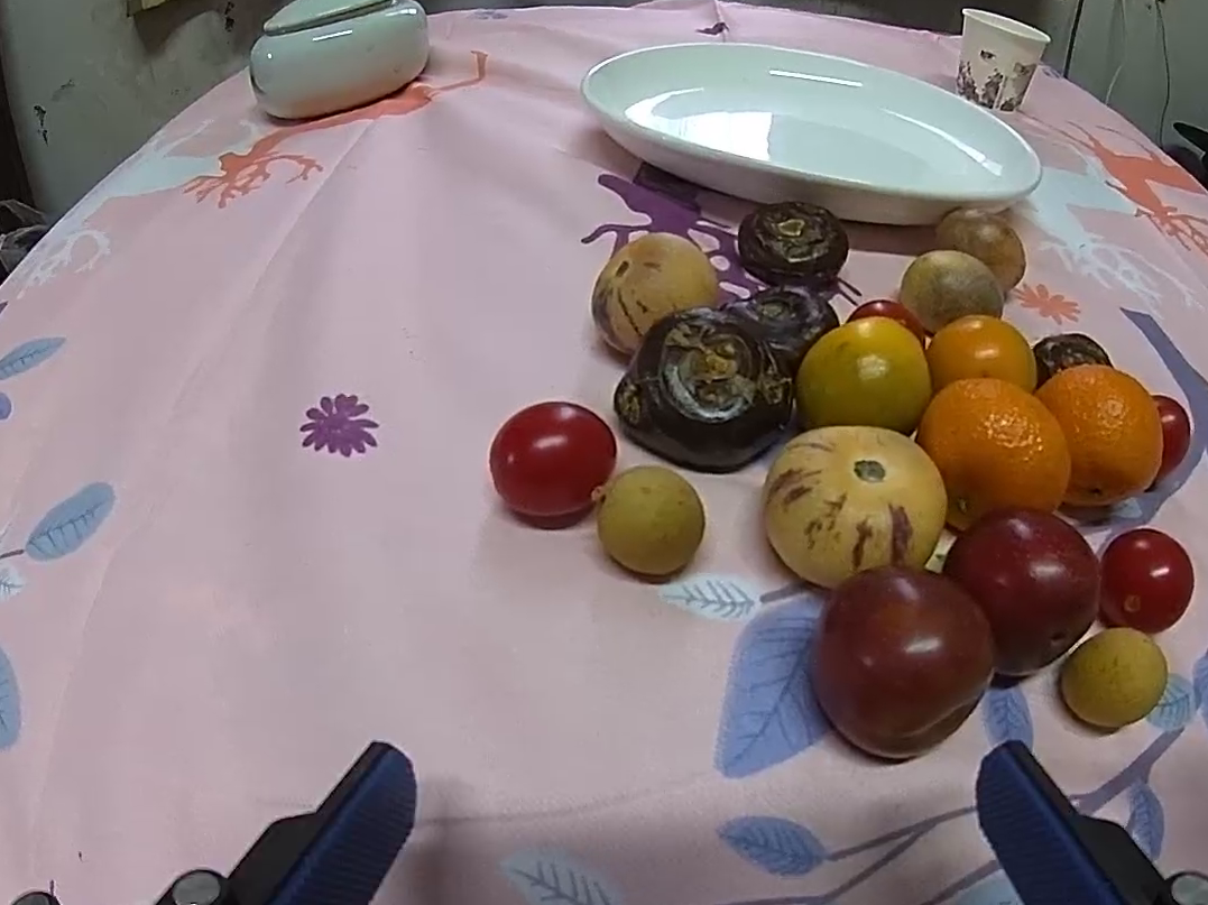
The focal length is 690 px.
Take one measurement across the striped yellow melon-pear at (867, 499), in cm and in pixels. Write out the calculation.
Physical size ≈ 4.6 cm
Endpoints: (761, 521), (945, 484)
Size in the image = √((945 − 761)² + (521 − 484)²) = 188 px
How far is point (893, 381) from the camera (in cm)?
18.0
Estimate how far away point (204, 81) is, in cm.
75.5
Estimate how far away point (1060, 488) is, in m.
0.169
